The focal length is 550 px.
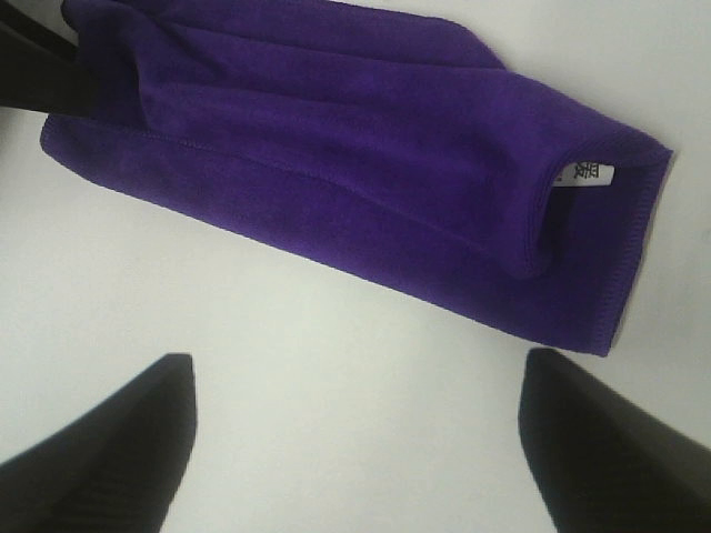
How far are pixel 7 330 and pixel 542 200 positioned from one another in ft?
1.059

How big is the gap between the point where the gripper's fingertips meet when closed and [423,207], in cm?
14.1

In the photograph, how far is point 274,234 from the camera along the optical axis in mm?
281

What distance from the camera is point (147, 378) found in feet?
0.332

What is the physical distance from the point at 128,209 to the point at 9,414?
15.3cm

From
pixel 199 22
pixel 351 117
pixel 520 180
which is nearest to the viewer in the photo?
pixel 520 180

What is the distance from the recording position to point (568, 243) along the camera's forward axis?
23.3cm

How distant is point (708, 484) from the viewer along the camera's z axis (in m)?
0.071

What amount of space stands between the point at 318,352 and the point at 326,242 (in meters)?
0.056

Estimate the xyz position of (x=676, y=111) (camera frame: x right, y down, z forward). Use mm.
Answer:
(131, -56, 230)

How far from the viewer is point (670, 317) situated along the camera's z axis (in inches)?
9.08

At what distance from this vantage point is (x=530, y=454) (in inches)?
4.54

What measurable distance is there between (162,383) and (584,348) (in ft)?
0.610

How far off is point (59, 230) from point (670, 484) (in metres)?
0.341

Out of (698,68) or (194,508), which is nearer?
(698,68)

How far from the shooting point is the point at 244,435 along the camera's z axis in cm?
29.3

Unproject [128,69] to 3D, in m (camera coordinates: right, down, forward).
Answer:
(-0.124, -0.097, 0.307)

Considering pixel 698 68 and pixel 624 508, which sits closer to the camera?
pixel 624 508

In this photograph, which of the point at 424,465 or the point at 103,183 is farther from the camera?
the point at 103,183

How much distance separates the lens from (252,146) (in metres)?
0.283

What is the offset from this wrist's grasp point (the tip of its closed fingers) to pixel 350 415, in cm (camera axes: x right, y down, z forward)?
(-0.3, 5.2, 15.4)

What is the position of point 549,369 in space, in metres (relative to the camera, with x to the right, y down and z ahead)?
(0.037, 0.023, 0.106)

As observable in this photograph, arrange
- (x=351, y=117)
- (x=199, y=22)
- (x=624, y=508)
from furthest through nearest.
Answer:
(x=199, y=22) > (x=351, y=117) > (x=624, y=508)

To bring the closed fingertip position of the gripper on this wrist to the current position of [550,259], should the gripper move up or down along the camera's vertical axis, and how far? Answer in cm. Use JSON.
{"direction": "up", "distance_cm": 2.6}

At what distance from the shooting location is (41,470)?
0.074 metres

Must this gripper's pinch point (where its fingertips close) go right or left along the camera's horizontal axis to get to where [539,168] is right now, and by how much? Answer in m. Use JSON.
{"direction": "right", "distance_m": 0.070}

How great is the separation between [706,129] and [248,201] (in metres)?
0.207
